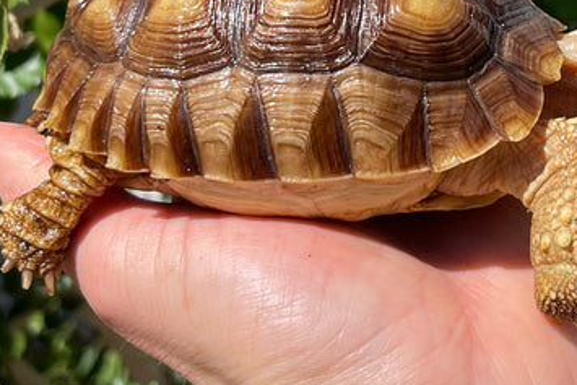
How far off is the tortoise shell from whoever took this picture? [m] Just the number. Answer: 0.252
